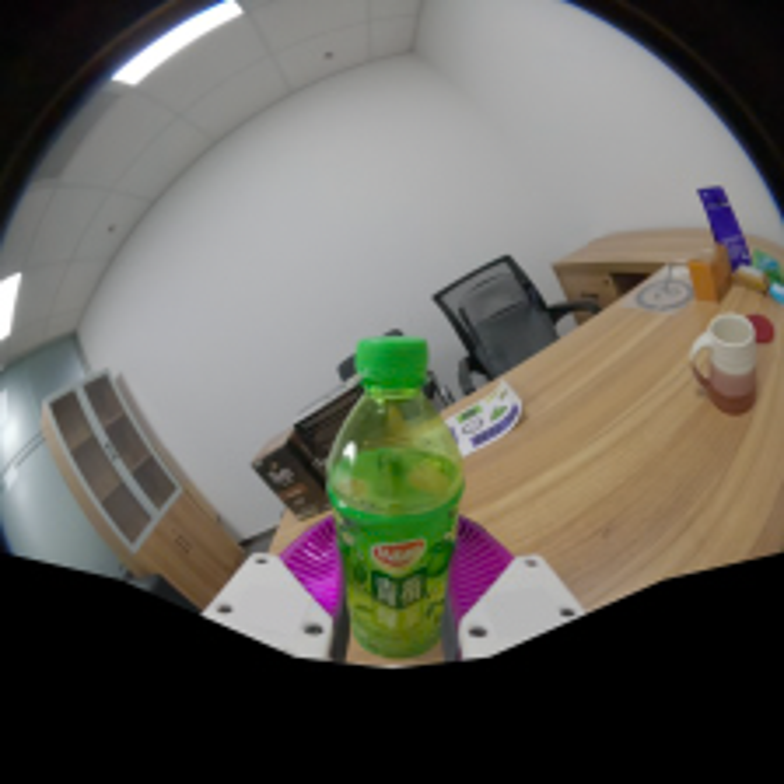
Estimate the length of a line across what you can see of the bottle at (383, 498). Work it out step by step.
True size: about 4.4 cm
Opposite edges: (330, 498), (460, 498)
Apparent size = 460 - 330 = 130 px
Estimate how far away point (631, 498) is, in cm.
19.7
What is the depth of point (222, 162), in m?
1.262
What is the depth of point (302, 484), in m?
0.492
